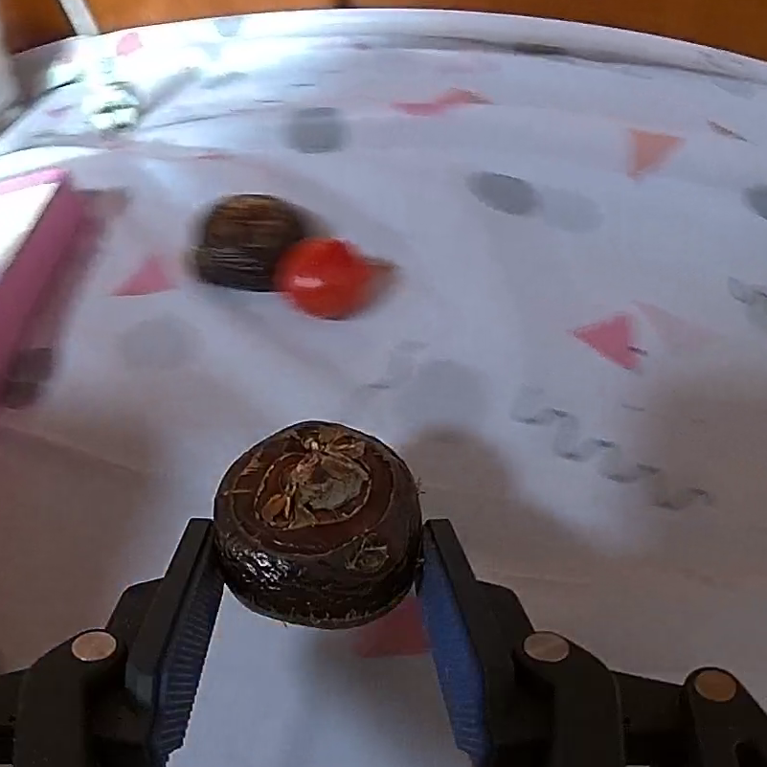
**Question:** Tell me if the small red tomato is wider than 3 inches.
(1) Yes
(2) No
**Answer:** 2

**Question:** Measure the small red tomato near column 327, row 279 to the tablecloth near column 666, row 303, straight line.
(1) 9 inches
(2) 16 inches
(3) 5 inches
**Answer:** 3

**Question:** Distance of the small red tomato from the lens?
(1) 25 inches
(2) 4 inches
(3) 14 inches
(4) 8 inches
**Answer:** 4

